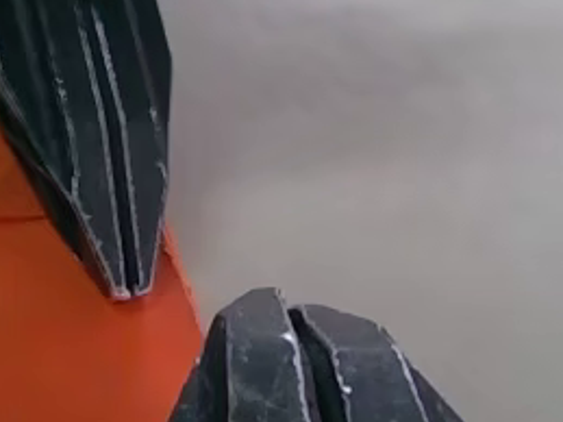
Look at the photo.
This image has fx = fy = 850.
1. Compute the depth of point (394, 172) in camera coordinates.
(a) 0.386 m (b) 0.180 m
b
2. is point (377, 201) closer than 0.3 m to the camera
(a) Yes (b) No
a
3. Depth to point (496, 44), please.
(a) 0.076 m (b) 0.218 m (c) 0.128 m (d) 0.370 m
b
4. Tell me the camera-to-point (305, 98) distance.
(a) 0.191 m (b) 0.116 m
a
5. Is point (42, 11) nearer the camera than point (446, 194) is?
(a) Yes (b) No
a
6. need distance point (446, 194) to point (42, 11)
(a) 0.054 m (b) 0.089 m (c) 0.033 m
b
